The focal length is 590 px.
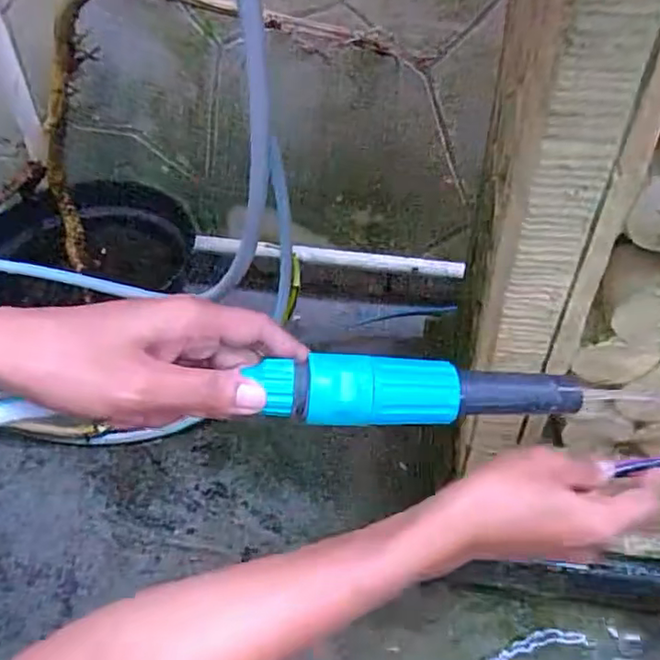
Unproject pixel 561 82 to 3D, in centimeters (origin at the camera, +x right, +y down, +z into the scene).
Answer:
(9.3, -10.1, 22.4)

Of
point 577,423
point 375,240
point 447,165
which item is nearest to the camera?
point 577,423

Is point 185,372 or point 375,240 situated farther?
point 375,240

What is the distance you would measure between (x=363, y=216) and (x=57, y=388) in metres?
0.48

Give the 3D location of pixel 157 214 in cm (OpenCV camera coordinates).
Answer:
(-21.0, -14.5, 70.1)

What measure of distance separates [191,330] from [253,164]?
440mm

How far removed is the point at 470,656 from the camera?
0.53 metres

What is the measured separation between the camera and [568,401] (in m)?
0.31

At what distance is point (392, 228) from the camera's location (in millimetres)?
691

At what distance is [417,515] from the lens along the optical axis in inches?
13.07

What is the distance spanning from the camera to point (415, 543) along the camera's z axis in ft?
1.07

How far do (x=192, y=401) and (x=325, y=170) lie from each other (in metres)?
0.44

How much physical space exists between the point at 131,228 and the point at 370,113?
327mm

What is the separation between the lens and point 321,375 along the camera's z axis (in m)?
0.29

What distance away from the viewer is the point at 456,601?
542 mm

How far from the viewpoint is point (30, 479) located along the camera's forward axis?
0.62 m

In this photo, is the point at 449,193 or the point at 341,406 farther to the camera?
the point at 449,193

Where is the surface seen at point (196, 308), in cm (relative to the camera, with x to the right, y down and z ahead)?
(-6.1, -1.2, 27.0)

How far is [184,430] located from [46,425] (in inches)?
5.44

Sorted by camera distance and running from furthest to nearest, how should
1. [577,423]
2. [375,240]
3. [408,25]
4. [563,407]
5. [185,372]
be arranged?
[375,240]
[408,25]
[577,423]
[563,407]
[185,372]

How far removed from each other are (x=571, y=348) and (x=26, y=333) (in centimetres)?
28.3

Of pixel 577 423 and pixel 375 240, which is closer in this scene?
pixel 577 423

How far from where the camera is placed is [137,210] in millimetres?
700
